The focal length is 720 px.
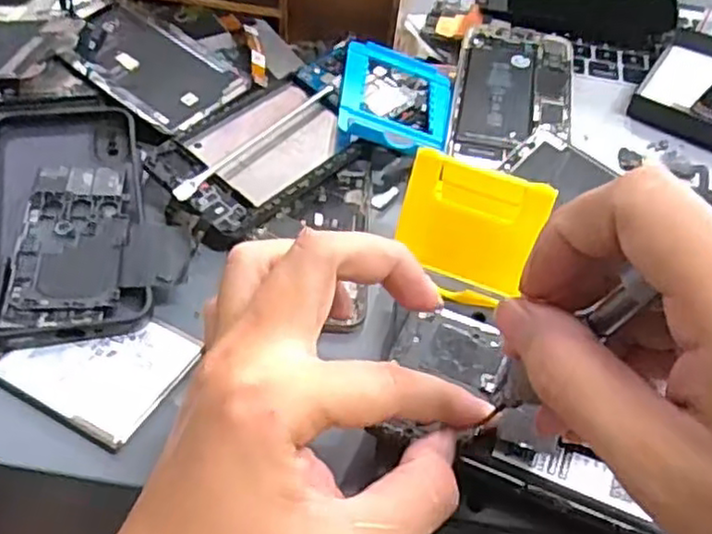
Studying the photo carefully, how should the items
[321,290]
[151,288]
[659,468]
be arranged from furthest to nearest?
[151,288], [321,290], [659,468]

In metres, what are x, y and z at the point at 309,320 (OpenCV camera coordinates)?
(-0.016, 0.019, 0.254)

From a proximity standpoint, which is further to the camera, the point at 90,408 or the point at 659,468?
the point at 90,408

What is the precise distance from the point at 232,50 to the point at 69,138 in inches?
4.74

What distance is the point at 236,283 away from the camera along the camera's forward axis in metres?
0.269

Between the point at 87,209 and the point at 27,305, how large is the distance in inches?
2.36

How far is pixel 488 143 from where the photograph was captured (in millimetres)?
425

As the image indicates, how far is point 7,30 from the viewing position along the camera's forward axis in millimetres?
458

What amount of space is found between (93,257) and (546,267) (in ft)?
0.740

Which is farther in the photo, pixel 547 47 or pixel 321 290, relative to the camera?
pixel 547 47

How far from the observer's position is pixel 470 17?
530mm

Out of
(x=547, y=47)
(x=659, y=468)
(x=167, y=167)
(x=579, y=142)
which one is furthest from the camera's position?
(x=547, y=47)

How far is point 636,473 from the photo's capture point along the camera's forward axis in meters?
0.177

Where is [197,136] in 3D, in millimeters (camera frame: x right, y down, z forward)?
(-89, -73, 405)

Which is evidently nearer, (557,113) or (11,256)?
(11,256)

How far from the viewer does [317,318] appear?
256mm

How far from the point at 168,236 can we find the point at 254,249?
0.101 metres

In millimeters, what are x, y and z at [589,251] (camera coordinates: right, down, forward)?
(66, -4, 200)

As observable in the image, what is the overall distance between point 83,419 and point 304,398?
0.123 m

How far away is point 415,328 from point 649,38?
339 mm

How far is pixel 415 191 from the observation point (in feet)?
1.192

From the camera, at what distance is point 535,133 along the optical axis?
42.8cm

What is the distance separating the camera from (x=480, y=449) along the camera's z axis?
0.927 feet
